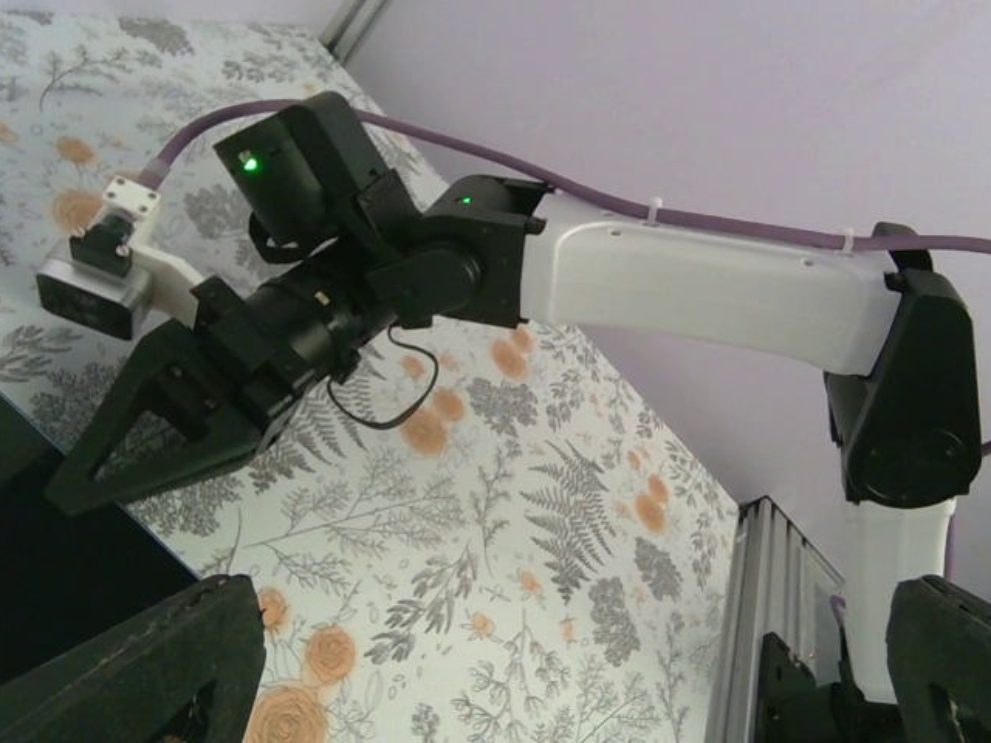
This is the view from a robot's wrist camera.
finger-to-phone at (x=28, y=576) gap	283 millimeters
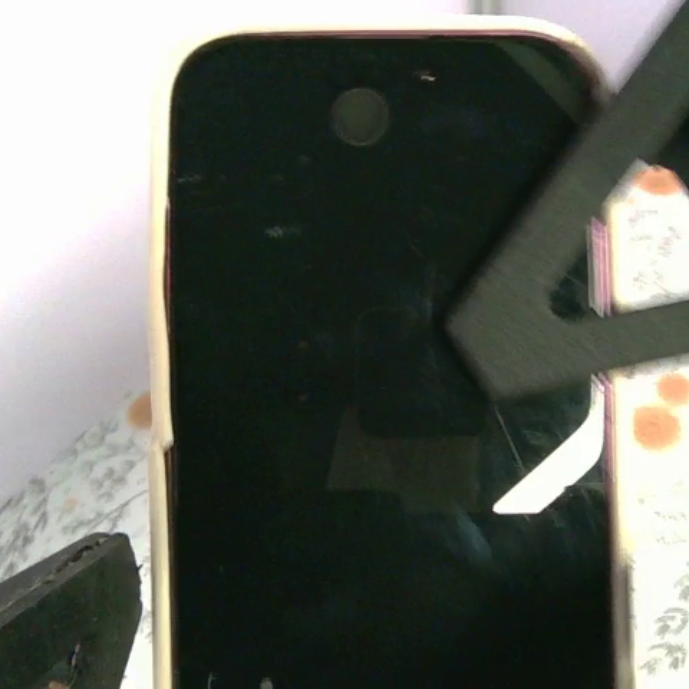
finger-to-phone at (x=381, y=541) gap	8 millimeters
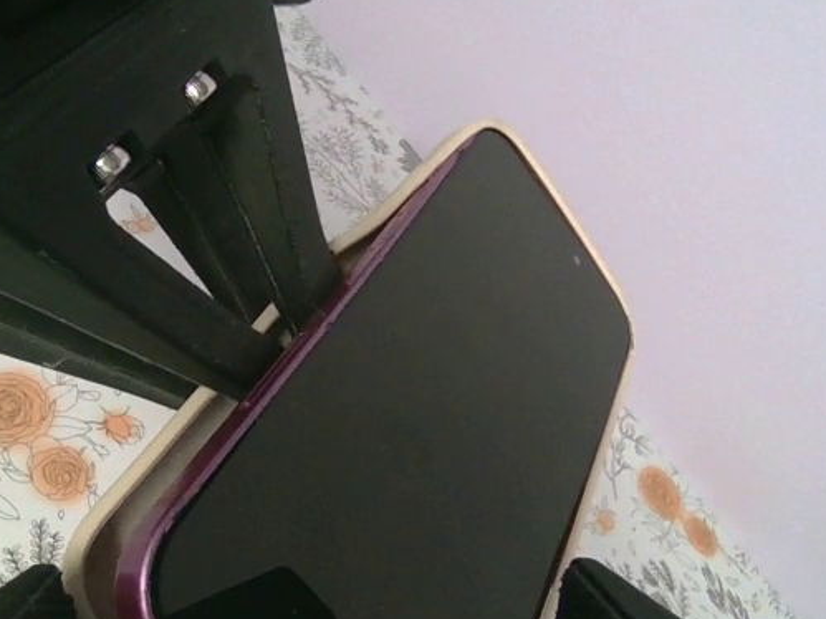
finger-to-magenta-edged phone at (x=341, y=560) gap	11 millimeters
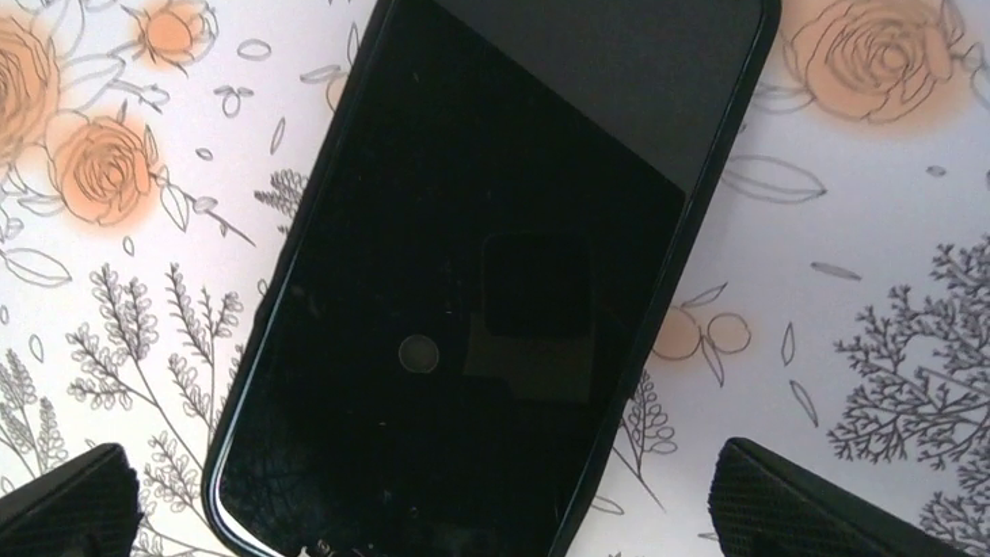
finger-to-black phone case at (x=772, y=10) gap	108 millimeters
